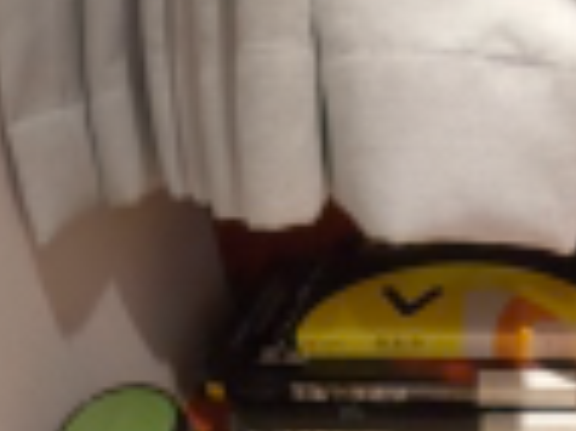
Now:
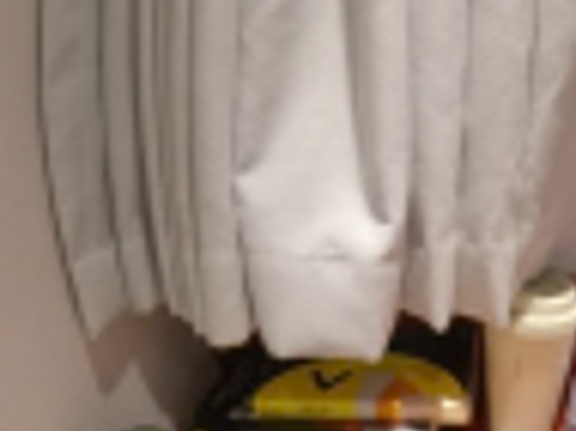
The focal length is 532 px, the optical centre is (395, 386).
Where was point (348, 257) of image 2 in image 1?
[538, 59]
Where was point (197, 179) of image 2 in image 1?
out of view
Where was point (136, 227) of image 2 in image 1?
[118, 70]
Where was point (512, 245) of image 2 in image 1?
out of view
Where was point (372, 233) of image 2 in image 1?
out of view
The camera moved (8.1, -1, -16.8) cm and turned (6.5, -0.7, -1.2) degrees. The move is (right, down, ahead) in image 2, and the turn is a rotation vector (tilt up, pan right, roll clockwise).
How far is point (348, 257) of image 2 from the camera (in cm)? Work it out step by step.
Same point in image 1: (538, 59)
Lens distortion: too large to triangulate
Depth ~ 32.4 cm
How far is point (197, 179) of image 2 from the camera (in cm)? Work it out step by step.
Same point in image 1: out of view, so can't triangulate
Depth ~ 31.4 cm
